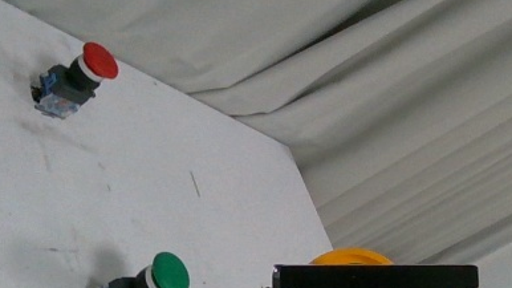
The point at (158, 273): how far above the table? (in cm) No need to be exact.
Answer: Approx. 7 cm.
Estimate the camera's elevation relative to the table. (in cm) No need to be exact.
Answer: Approx. 31 cm.
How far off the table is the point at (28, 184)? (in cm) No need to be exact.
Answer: Approx. 0 cm.
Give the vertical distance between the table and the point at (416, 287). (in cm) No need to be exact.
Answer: Approx. 30 cm.
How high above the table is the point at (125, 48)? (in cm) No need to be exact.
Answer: Approx. 3 cm.
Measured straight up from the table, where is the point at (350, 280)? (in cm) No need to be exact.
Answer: Approx. 29 cm.
